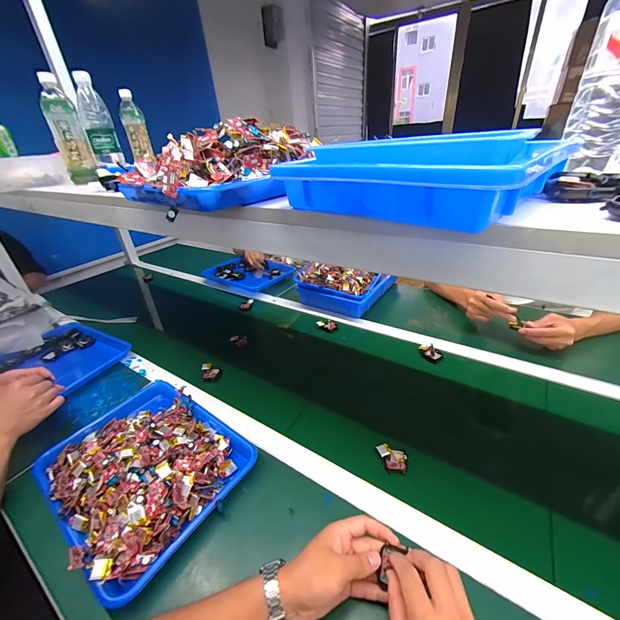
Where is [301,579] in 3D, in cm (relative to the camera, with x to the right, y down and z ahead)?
(-0.9, 29.2, 32.1)

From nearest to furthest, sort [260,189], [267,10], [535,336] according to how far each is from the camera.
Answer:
[260,189] → [535,336] → [267,10]

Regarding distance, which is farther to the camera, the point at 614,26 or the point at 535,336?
the point at 535,336

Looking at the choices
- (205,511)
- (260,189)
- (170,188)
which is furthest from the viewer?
(205,511)

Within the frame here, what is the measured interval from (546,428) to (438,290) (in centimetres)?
46.2

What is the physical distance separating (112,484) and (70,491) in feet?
0.296

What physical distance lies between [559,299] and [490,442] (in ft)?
2.666

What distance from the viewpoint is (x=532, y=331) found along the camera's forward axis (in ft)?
2.232

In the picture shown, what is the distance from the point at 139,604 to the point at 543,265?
0.571 metres

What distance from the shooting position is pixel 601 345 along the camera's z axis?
75.9 centimetres

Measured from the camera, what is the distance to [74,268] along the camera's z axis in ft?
5.502

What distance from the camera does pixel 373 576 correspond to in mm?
350

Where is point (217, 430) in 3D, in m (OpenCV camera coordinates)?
(-0.173, 0.226, 0.552)

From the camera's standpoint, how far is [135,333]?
1463mm

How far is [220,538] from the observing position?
0.416m

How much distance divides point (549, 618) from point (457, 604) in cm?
16.0

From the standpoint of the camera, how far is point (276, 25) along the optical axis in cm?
214.0

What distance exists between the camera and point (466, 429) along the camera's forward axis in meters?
0.882

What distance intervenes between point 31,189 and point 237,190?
2.219ft

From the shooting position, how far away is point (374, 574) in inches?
13.81

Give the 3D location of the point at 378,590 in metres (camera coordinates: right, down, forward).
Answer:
(0.079, 0.323, 0.340)

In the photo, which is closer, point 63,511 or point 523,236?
point 523,236

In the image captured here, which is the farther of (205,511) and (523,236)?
(205,511)
